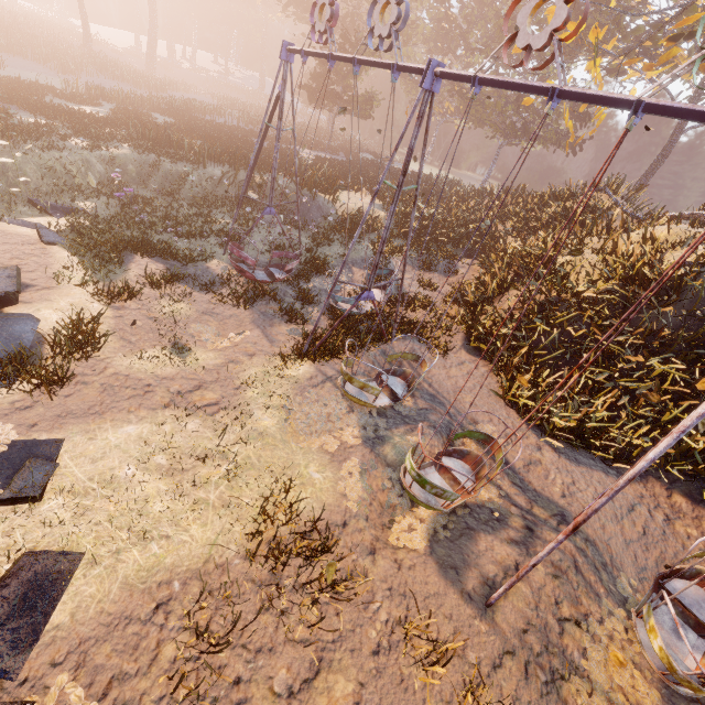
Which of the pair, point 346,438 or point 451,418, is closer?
point 346,438

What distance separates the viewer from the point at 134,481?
17.3ft

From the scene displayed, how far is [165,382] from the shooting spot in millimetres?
7004

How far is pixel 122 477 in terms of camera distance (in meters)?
5.29

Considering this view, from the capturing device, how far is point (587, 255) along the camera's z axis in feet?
38.8

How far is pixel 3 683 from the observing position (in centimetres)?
342

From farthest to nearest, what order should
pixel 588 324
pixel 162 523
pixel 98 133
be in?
pixel 98 133 → pixel 588 324 → pixel 162 523

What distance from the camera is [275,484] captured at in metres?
5.83

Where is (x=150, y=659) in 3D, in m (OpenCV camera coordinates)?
(-2.18, 3.31, 3.80)

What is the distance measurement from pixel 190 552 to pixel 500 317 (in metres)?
10.4

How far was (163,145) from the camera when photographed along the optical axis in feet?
60.0

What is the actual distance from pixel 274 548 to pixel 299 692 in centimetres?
157

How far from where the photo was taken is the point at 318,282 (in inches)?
512

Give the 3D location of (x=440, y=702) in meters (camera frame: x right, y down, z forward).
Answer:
(1.02, 4.07, 4.10)

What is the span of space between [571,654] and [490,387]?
19.1 ft

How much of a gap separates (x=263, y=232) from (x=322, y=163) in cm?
1448

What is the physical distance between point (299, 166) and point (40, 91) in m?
17.1

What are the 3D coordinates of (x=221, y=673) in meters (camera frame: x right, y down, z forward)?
(-1.37, 3.38, 3.71)

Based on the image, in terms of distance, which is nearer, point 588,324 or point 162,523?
point 162,523

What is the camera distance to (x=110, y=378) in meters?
6.75

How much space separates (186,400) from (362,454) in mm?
3565

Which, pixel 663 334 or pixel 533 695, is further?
pixel 663 334

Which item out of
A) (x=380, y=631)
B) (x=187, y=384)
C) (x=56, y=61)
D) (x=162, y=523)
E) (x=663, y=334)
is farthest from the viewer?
(x=56, y=61)
